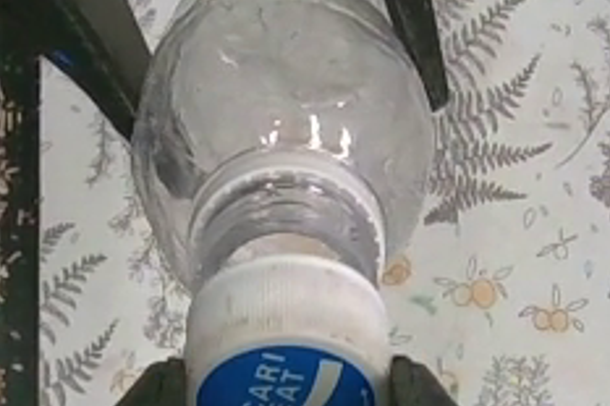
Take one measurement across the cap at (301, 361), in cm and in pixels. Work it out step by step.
Physical span ≈ 2.8 cm
Opposite edges: (187, 361), (388, 361)
Apparent span = 388 - 187 = 201 px
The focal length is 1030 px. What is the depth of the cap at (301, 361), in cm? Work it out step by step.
Depth = focal length × physical span / apparent span = 1030 × 2.8 / 201 = 14.3 cm
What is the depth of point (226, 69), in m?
0.177
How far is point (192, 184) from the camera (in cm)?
17.2
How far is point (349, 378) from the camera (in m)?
0.140
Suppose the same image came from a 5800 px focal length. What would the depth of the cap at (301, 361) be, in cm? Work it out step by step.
Depth = focal length × physical span / apparent span = 5800 × 2.8 / 201 = 80.8 cm
